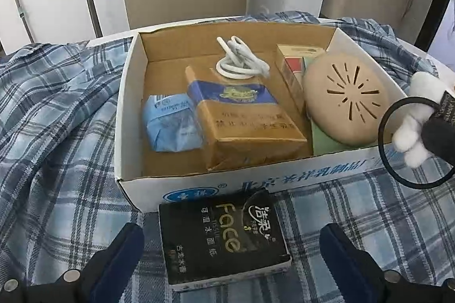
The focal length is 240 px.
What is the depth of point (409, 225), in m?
0.151
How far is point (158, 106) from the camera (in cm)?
16.7
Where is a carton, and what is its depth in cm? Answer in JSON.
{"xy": [243, 120], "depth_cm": 12.5}
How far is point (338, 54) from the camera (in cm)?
17.7
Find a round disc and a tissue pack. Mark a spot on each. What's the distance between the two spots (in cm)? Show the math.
Round disc: pixel (349, 104), depth ≈ 16.8 cm
Tissue pack: pixel (170, 123), depth ≈ 16.3 cm
Difference across the image ≈ 13.3 cm
Depth difference = 16.8 − 16.3 = 0.5 cm
Straight-line distance = √(difference across the image² + depth difference²) = √(13.3² + 0.5²) = 13.3 cm
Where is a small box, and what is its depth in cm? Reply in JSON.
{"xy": [295, 60], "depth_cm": 22.5}
